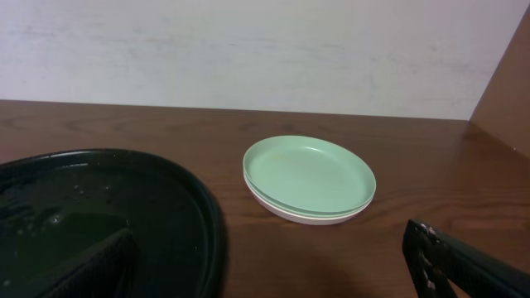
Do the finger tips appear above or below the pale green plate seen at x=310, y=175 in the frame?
below

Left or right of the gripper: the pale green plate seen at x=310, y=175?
right

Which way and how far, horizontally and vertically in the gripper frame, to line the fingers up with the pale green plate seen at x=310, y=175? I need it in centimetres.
right 6.9cm, then down 13.3cm

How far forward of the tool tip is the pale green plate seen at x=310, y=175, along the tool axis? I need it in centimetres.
27.8cm

